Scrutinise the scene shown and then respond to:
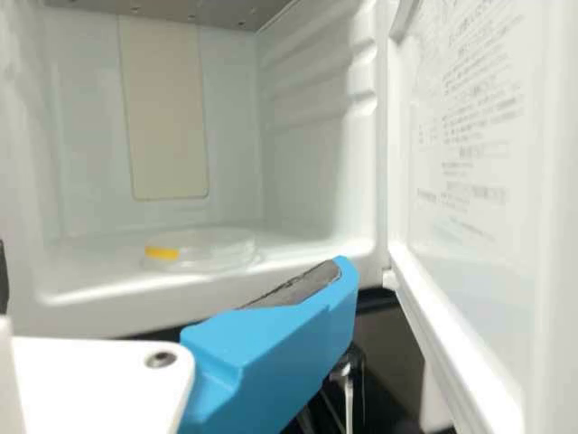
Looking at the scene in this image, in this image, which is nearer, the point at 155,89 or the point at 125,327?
the point at 125,327

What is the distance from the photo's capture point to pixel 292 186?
1.644ft

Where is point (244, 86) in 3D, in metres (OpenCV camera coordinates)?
(-0.059, -0.172, 0.540)

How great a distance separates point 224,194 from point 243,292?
0.26m

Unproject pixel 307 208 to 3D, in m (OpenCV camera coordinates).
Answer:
(0.022, -0.009, 0.473)

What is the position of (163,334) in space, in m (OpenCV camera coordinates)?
(-0.089, 0.084, 0.288)

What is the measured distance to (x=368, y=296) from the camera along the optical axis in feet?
1.24

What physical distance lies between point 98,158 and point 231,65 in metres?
0.20

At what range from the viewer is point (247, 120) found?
1.801 ft

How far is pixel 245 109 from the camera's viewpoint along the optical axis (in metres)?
0.55

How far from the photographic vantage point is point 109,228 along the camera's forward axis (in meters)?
0.49

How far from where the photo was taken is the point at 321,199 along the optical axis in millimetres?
446

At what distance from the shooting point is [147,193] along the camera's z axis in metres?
0.51

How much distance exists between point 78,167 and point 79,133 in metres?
0.04

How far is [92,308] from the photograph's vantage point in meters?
0.27

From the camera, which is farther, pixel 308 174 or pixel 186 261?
pixel 308 174

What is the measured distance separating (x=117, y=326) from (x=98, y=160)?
270 millimetres

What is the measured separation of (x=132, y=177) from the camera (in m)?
0.50

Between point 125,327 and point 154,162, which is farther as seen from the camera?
point 154,162

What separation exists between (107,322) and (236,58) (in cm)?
38.1

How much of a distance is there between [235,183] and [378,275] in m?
0.26
